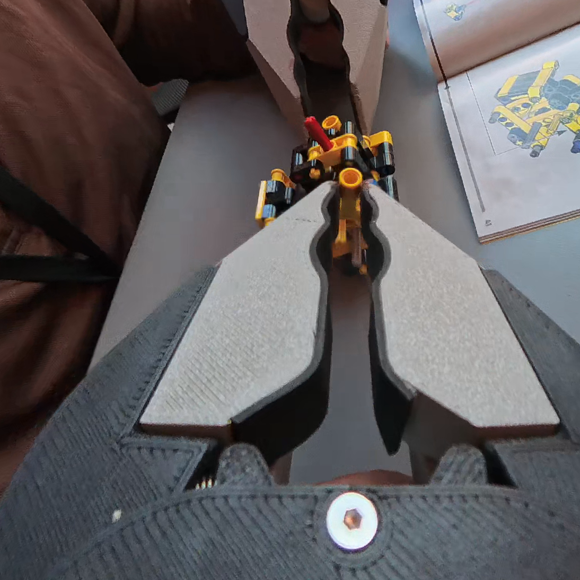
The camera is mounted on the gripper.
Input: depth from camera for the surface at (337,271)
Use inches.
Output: 8.4
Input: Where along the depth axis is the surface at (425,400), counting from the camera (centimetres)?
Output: 6.9
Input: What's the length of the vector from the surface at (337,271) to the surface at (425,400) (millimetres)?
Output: 147
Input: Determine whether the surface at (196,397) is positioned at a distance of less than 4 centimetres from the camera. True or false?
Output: False.
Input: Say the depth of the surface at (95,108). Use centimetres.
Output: 33.0
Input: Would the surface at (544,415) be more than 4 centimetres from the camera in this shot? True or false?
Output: True.
